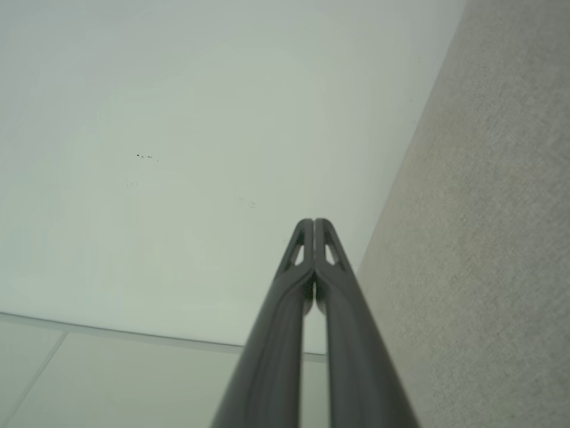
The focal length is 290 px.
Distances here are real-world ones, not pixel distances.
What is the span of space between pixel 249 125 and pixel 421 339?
0.495m

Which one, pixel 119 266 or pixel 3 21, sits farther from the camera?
pixel 119 266

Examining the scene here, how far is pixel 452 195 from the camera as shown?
0.246 metres

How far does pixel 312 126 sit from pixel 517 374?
0.514 metres

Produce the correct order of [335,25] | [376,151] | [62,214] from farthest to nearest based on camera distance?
[62,214] → [376,151] → [335,25]

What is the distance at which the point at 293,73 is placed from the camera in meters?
0.531

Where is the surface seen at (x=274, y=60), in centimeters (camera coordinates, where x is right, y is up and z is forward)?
(-1.9, 27.8, 52.4)

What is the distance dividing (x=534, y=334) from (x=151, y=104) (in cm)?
67.4

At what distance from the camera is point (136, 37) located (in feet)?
1.757

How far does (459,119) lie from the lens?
0.254 meters

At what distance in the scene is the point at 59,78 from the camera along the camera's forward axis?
1.920ft

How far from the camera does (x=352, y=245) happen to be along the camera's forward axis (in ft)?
2.451

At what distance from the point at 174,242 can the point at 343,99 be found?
0.514 meters

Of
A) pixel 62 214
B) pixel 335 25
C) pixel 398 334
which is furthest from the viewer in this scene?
pixel 62 214

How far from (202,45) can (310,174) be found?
1.047 ft

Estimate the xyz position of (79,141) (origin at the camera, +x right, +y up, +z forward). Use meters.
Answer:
(-0.419, 0.149, 0.621)

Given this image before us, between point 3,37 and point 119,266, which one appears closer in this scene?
point 3,37

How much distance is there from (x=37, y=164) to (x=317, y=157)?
606mm

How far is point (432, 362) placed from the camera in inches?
9.48

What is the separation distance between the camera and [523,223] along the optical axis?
0.538 ft

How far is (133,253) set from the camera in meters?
0.773

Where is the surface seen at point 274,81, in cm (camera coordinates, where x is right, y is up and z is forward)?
(-2.0, 24.9, 54.5)
